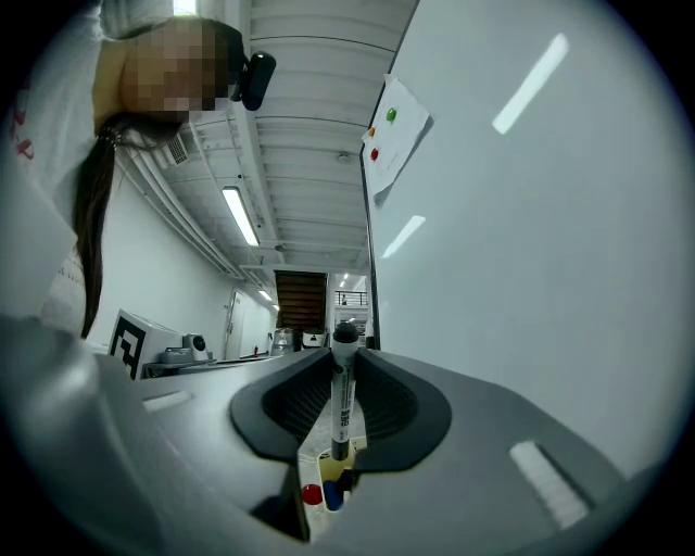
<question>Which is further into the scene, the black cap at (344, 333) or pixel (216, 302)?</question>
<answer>That would be pixel (216, 302).</answer>
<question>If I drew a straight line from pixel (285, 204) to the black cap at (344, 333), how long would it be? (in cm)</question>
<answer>Around 235.2 centimetres, point to point.</answer>
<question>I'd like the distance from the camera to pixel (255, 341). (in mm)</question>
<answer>I'd say 4256 millimetres.</answer>
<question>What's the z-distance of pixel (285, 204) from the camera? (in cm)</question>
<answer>205.2 centimetres.</answer>
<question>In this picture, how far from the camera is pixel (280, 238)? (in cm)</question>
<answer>It's roughly 269.0 centimetres from the lens.</answer>
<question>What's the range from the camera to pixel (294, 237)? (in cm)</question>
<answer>Close to 275.0 centimetres.</answer>
